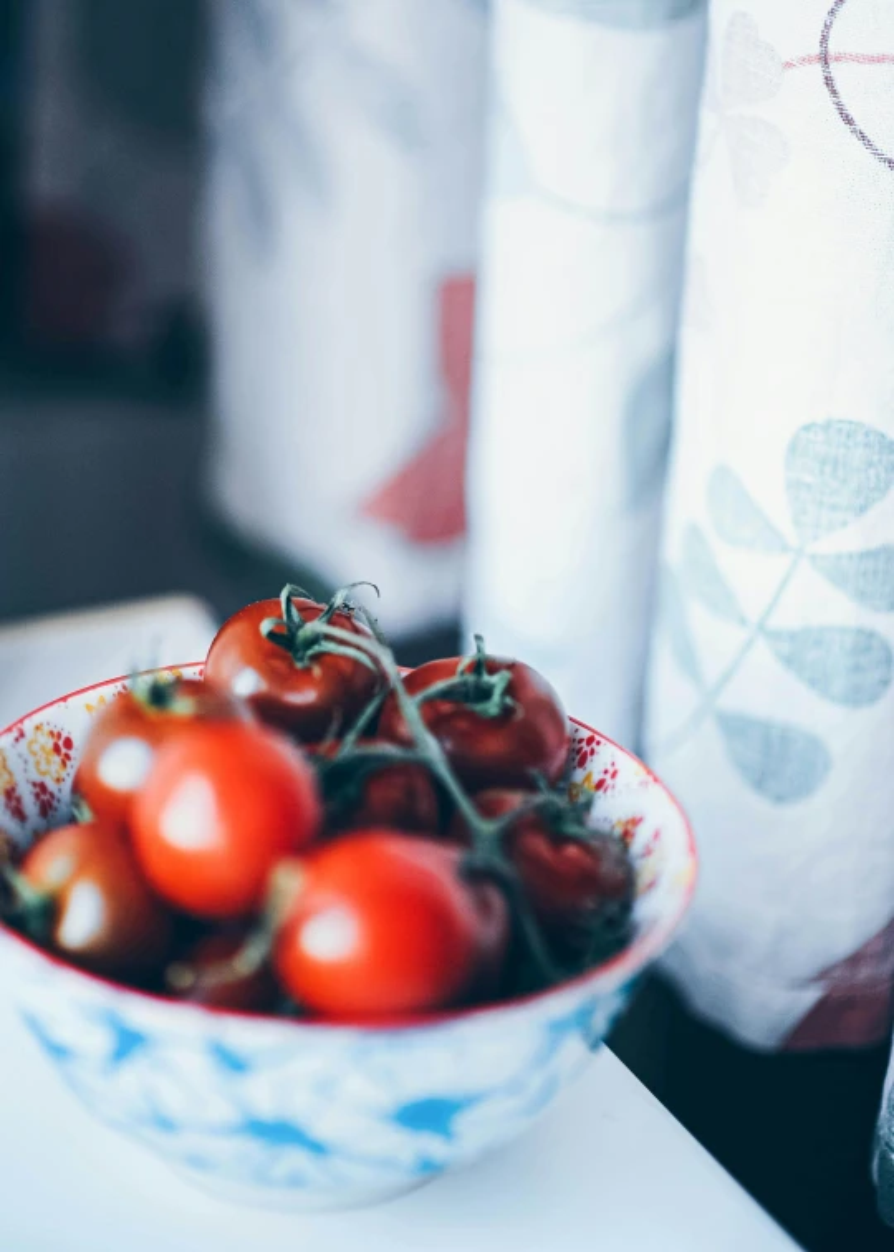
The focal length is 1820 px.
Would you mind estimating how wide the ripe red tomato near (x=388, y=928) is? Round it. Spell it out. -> four centimetres
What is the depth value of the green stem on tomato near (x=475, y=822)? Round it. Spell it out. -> thirty-six centimetres
